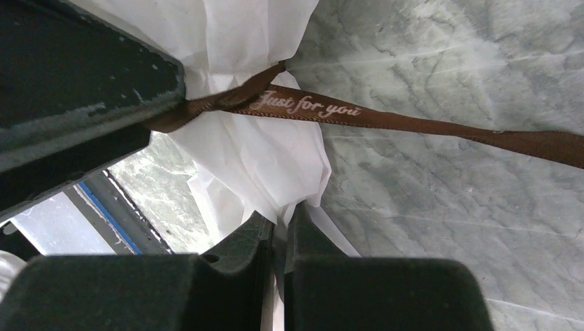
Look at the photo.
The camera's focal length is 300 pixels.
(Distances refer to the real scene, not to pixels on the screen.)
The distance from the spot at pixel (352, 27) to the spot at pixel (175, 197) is 0.170 m.
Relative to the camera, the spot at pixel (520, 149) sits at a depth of 0.090 m.
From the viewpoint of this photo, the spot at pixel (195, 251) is 0.244 m away.
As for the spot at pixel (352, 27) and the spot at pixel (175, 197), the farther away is the spot at pixel (175, 197).
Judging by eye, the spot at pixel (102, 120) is 0.062 m from the camera.
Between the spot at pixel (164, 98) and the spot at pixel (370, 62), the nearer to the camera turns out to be the spot at pixel (164, 98).
